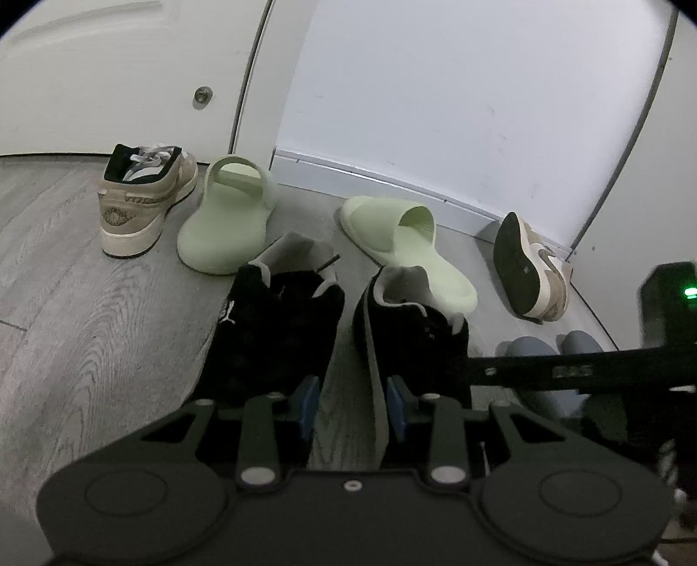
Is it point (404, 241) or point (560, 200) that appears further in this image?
point (560, 200)

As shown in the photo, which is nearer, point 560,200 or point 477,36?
point 477,36

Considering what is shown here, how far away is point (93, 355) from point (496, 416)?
285 mm

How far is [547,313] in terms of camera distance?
17.13 inches

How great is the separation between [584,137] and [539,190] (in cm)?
17.0

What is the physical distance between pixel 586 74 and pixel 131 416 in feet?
2.791

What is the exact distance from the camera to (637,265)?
499 millimetres

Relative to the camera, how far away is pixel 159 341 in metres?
0.240

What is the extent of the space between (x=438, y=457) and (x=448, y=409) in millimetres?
26

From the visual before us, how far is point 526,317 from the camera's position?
47.1cm

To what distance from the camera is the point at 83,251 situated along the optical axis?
0.274 m

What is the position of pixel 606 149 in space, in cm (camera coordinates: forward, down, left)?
(52.1, -33.8, -56.2)

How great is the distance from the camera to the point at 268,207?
413 mm

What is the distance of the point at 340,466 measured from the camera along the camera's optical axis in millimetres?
216

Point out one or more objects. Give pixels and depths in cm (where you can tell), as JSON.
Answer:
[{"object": "grey floor", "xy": [87, 314], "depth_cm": 22.5}, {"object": "door", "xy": [109, 65]}]

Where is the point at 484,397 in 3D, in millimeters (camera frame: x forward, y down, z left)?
(310, 102, -131)

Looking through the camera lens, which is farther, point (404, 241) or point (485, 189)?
point (485, 189)

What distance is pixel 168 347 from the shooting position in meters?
0.240
